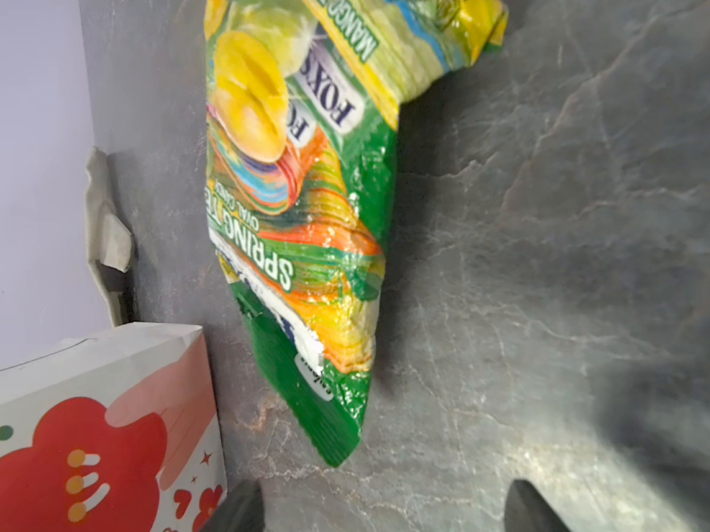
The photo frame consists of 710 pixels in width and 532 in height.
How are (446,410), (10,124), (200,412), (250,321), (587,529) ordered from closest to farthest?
(587,529), (446,410), (250,321), (200,412), (10,124)

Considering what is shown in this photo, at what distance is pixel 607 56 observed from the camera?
3.59 inches

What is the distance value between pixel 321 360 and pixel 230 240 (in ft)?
0.18

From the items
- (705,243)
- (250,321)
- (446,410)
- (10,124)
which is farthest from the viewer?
(10,124)

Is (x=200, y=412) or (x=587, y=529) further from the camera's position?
(x=200, y=412)

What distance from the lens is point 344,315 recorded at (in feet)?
0.42

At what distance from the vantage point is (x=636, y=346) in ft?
0.30

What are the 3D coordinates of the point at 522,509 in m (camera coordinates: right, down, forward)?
(0.033, 0.046, 0.081)

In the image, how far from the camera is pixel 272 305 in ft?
0.50

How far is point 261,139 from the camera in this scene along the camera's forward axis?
5.09 inches

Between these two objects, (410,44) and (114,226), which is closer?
(410,44)

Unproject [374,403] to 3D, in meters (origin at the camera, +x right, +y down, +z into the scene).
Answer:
(0.009, 0.053, 0.173)

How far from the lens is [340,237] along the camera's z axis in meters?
0.12

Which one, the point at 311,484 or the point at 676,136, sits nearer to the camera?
the point at 676,136

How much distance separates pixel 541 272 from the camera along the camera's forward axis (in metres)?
0.11

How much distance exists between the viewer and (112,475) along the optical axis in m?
0.25

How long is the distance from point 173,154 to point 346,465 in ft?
0.88

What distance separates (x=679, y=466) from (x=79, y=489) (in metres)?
0.27

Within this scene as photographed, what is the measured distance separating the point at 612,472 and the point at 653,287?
0.147 ft

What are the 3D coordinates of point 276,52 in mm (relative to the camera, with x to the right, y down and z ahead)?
(-22, -57, 120)

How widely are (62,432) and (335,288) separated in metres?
0.20

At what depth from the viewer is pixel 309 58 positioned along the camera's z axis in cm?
11.1
